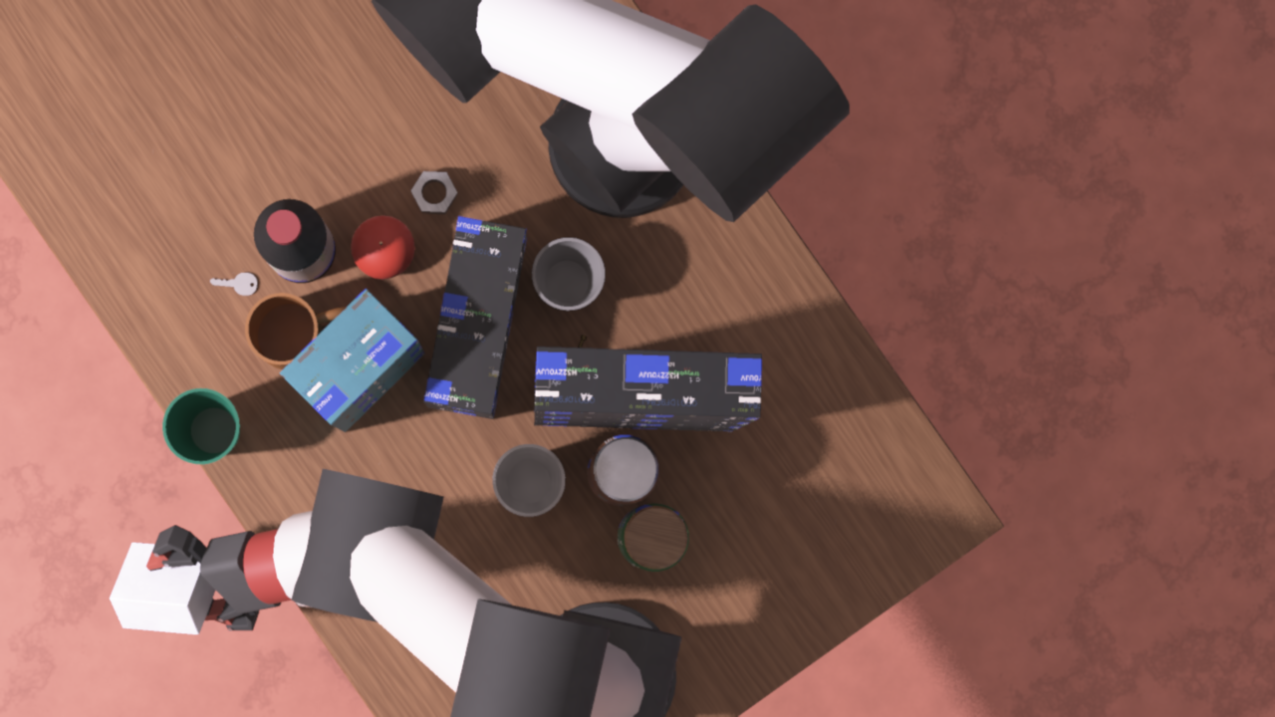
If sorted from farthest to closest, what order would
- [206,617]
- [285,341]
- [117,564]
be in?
1. [117,564]
2. [285,341]
3. [206,617]

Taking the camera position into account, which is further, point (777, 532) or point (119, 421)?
point (119, 421)

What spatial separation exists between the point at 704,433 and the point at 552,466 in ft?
0.523

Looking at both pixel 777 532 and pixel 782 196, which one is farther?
pixel 782 196

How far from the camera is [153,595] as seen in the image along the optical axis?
7.129 ft

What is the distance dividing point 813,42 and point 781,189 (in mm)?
200

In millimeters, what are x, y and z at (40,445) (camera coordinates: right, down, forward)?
(-765, 112, 3128)

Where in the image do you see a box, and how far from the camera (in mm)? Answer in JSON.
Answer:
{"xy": [353, 361], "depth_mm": 2189}

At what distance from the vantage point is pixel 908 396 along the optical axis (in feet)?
7.818

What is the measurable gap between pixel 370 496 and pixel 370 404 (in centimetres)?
29.0

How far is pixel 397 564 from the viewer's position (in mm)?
2010

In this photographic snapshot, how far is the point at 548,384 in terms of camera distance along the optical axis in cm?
207.5

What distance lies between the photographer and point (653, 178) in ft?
7.441

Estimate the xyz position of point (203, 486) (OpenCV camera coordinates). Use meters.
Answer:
(-0.557, 0.164, 3.133)

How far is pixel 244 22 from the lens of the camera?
2.379m

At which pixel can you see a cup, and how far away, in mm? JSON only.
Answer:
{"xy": [200, 426], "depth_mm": 2346}

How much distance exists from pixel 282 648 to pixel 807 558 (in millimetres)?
993

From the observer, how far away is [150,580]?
2.185 meters

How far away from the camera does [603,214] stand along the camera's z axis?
7.782 feet
